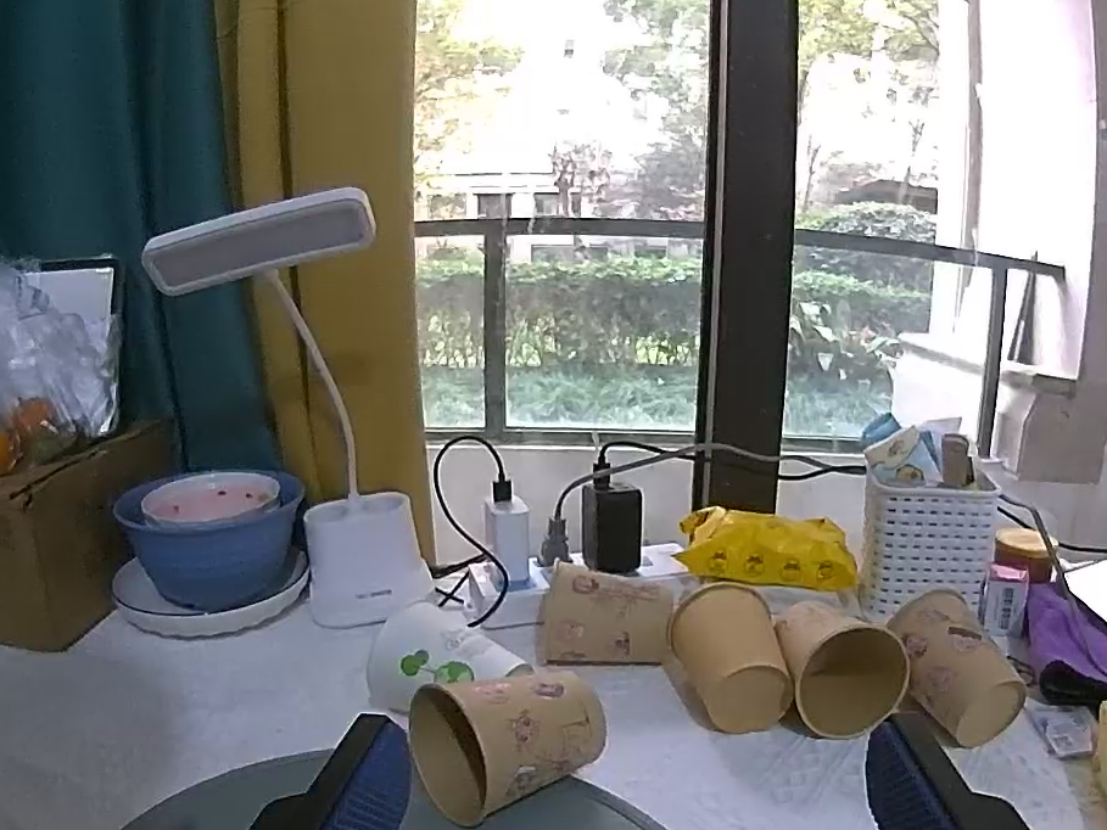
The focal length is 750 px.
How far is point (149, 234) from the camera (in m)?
0.551
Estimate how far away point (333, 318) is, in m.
0.537
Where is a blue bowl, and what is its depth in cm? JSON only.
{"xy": [212, 566], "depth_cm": 49.9}
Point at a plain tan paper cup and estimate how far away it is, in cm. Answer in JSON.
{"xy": [726, 649], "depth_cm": 43.4}
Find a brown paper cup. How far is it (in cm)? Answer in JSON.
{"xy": [490, 742], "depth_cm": 32.1}
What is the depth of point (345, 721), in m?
0.428
